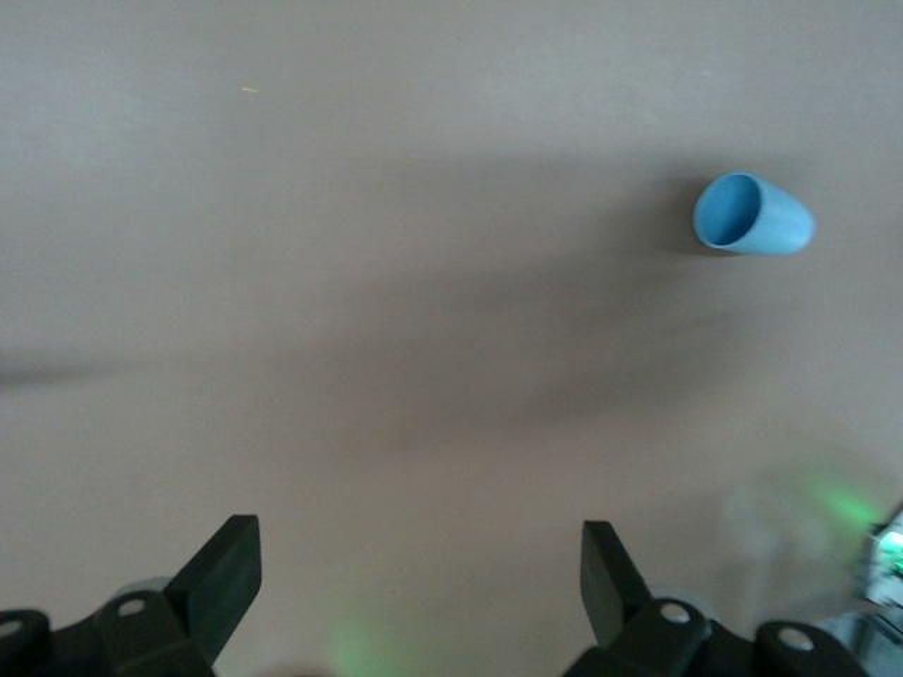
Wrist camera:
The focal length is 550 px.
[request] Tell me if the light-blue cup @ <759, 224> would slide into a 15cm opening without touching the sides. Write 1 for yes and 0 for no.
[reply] 1
